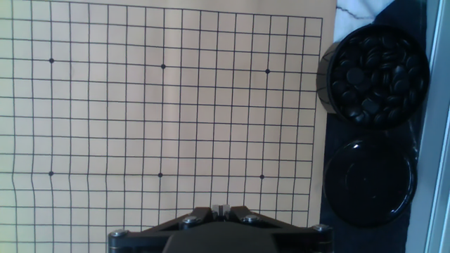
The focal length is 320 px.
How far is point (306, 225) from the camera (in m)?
0.439
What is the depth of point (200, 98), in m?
0.410
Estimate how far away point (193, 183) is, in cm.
42.0
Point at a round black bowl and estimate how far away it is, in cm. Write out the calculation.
Pixel: (374, 70)
Endpoints: (351, 122), (398, 28)
Size in the image = sqrt((398 - 351)^2 + (122 - 28)^2) = 105 px
True size ≈ 12.4 cm
Depth = focal length * true size / size in the image = 320 * 12.4 / 105 = 37.8 cm
